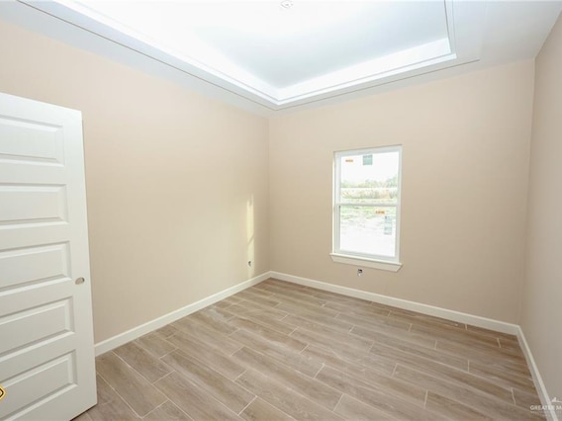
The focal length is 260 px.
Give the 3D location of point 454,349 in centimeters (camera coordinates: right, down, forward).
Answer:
(164, 132, 256)

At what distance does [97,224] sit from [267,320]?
208cm

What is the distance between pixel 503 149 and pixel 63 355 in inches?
166

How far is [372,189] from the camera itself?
12.1 ft

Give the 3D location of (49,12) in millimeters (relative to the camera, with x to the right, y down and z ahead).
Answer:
(-1642, -1407, 1778)

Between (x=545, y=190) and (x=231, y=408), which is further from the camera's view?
(x=545, y=190)

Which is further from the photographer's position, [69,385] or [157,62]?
[157,62]

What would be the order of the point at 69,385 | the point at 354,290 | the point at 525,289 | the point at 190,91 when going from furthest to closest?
the point at 354,290 → the point at 190,91 → the point at 525,289 → the point at 69,385

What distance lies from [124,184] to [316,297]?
2.85 meters

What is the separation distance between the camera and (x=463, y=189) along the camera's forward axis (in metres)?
3.01

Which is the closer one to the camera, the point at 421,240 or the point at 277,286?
the point at 421,240

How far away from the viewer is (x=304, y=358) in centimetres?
240

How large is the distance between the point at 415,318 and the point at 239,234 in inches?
99.9

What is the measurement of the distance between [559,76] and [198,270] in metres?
3.80

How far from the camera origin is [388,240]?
3.59 metres

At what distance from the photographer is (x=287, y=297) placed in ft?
12.4

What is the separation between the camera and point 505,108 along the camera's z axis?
2.78 m

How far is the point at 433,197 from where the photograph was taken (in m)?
3.19

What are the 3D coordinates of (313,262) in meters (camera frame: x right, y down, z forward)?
(0.50, 0.83, 4.19)

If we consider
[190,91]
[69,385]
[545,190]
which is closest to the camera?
[69,385]

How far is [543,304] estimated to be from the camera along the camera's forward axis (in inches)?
81.4

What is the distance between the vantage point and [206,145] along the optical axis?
3379 mm

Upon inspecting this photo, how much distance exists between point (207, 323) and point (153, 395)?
1085mm
